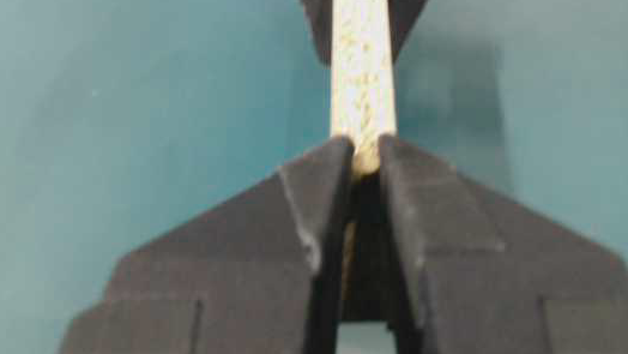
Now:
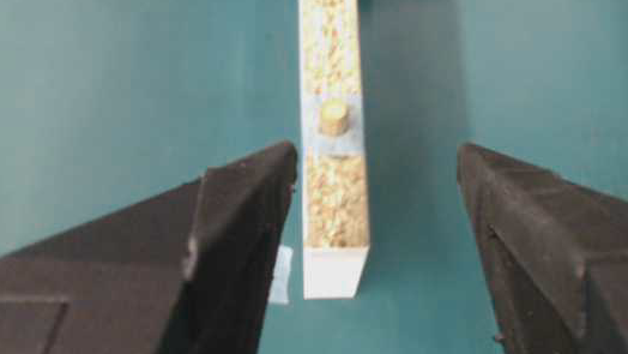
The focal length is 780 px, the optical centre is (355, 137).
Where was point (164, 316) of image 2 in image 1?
on the gripper
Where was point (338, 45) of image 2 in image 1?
moved
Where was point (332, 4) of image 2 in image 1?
moved
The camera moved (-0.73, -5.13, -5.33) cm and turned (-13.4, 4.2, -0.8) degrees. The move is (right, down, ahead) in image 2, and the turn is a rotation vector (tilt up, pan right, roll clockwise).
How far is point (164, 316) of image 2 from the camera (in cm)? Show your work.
In image 1: it moves with the camera, so can't triangulate
Estimated depth ~ 7.5 cm
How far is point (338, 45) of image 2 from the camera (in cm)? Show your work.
In image 1: it moved, so can't triangulate
Estimated depth ~ 20.2 cm
